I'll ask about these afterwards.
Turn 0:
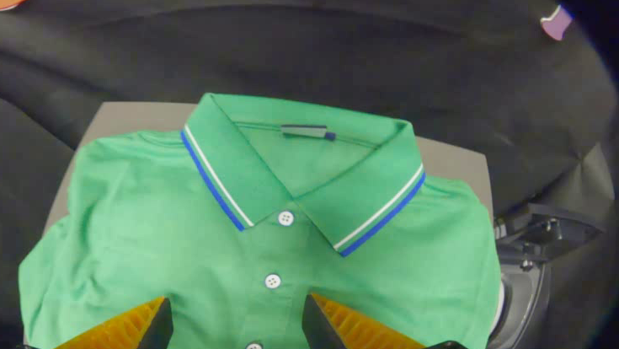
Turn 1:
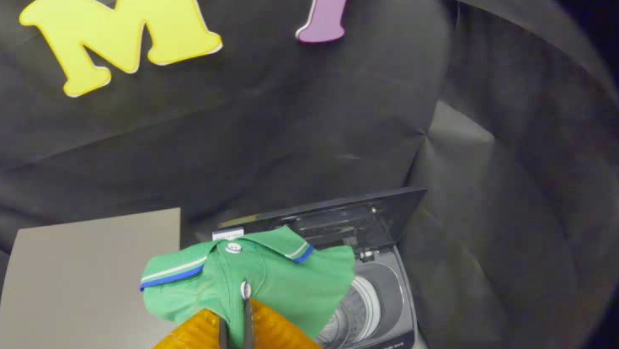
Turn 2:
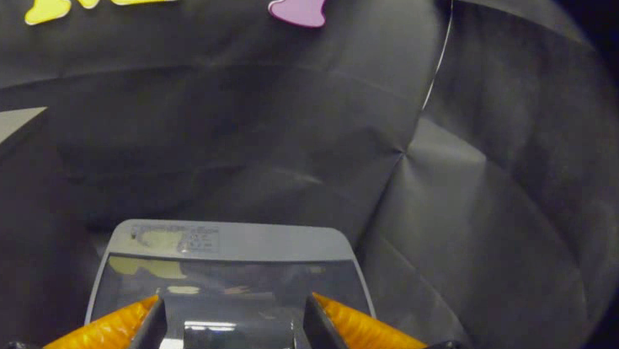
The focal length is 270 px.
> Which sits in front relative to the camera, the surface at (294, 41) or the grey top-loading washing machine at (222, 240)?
That would be the grey top-loading washing machine at (222, 240).
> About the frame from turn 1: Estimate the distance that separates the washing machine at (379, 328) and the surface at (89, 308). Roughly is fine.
About 0.55 m, straight-line.
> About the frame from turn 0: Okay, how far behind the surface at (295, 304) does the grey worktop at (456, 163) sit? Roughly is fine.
I'd say 0.06 m.
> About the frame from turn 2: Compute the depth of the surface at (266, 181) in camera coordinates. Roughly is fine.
About 0.82 m from the camera.
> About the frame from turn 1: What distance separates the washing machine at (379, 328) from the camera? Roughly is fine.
Around 0.48 m.
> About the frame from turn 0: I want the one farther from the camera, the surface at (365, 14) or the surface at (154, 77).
The surface at (154, 77) is further away.
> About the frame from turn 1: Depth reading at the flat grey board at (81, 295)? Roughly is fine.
Estimated at 0.23 m.
